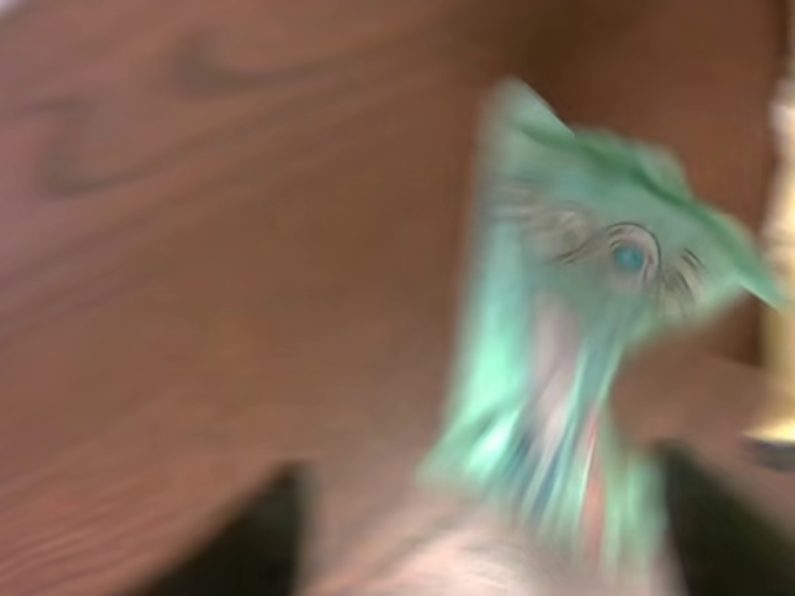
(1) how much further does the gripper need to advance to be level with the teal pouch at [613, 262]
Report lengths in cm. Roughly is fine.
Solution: Still 14 cm.
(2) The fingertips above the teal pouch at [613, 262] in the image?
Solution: No.
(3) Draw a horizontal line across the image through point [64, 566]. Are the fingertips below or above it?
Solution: In the image, the fingertips are above point [64, 566].
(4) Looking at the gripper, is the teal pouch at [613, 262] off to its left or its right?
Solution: It's right for the teal pouch at [613, 262].
